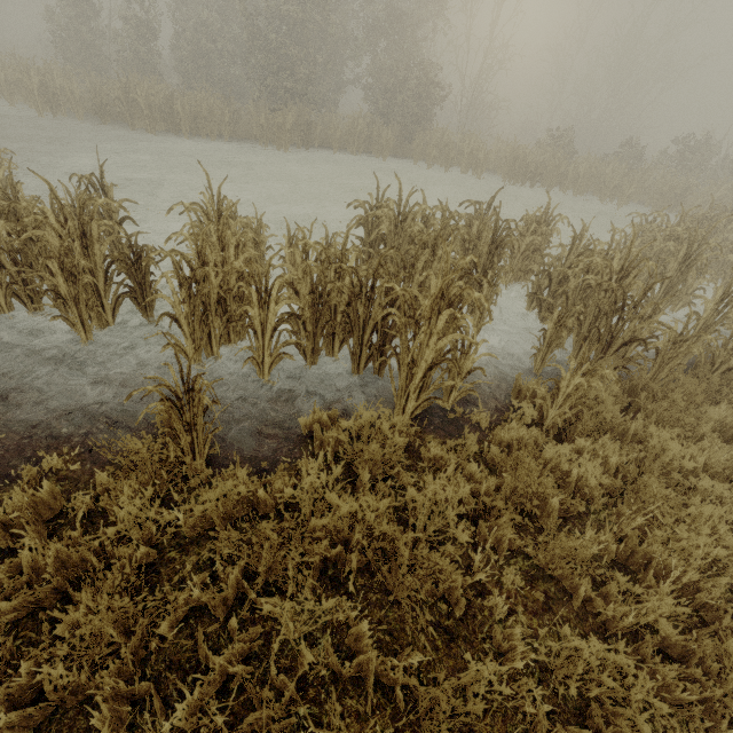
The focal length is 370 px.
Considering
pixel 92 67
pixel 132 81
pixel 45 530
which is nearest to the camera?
pixel 45 530

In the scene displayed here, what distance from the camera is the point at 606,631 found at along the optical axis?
2.80m

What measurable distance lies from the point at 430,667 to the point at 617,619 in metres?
1.47

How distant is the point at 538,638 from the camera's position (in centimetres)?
271

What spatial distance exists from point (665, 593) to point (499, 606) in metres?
1.26

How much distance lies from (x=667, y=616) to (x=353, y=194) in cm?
1362

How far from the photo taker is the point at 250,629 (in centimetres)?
227

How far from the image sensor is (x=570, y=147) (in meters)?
21.2

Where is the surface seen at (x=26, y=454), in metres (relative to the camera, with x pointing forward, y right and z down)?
(3.34, -3.09, 0.80)

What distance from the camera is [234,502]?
118 inches

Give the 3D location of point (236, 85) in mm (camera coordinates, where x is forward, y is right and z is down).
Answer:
(22250, -7892, -17070)

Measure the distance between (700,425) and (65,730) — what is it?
6287 mm

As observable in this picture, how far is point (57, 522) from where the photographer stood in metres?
2.88

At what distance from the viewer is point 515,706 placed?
7.82ft

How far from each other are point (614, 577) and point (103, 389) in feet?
17.2

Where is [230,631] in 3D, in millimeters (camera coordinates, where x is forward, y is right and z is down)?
(2441, -904, 1766)

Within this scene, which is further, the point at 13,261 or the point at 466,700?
the point at 13,261

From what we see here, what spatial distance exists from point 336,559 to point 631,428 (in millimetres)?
3708

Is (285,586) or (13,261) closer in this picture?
(285,586)

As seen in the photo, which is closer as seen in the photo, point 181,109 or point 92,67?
point 181,109

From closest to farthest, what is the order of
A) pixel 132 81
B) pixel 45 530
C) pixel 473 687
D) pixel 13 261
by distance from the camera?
pixel 473 687 → pixel 45 530 → pixel 13 261 → pixel 132 81

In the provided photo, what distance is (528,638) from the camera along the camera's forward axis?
2697mm

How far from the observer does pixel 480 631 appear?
2689 mm
